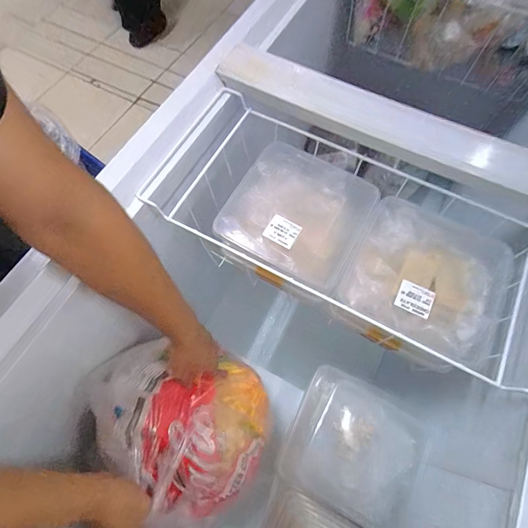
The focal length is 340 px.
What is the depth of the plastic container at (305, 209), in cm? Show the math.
Endpoints: (240, 181), (357, 242)
True span ≈ 21.2 cm
Span in pixels = √((357 − 240)² + (242 − 181)²) = 132 px
Depth = focal length × true span / span in pixels = 340 × 21.2 / 132 = 54.6 cm
